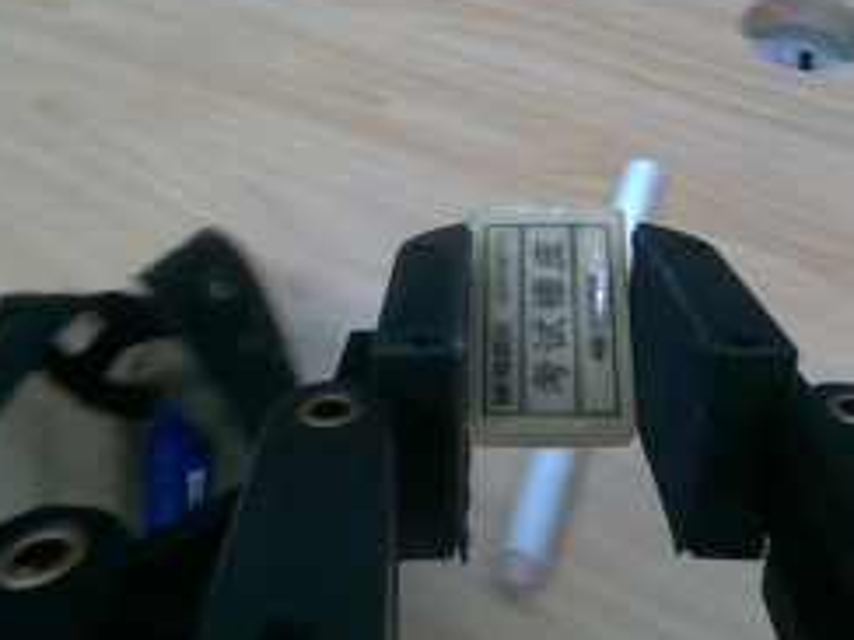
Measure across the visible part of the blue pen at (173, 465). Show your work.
True span ≈ 1.6 cm
Opposite edges: (148, 465), (204, 465)
Span in the image = 204 - 148 = 56 px
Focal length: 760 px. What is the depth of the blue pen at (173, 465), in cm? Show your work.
Distance from the camera = focal length × true span / span in the image = 760 × 1.6 / 56 = 21.7 cm
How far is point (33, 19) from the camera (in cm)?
36.1
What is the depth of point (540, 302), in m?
0.100
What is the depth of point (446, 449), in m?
0.077
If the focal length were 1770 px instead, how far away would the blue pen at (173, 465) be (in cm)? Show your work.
Distance from the camera = focal length × true span / span in the image = 1770 × 1.6 / 56 = 50.6 cm
